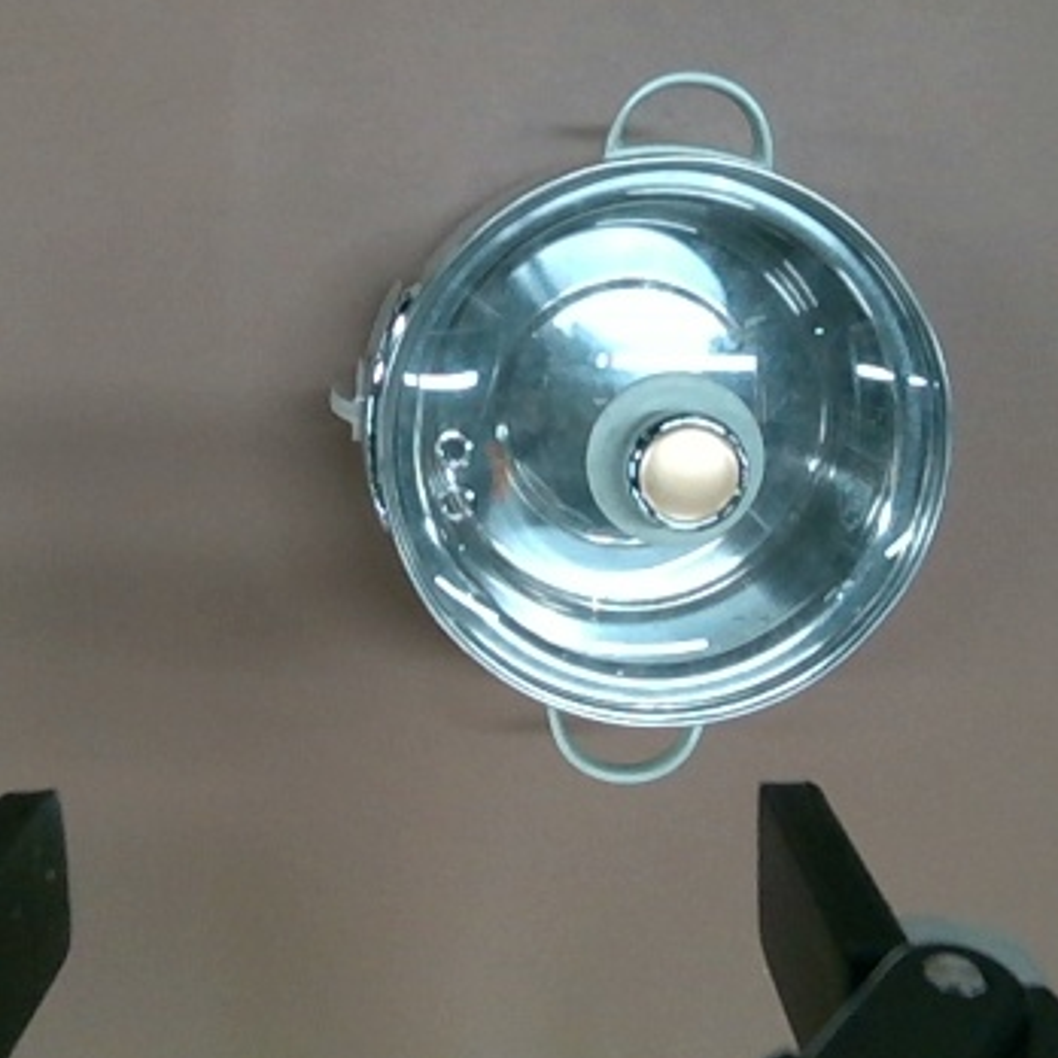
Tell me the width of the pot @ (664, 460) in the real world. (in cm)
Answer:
24.9 cm
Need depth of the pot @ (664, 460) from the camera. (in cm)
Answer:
44.8 cm
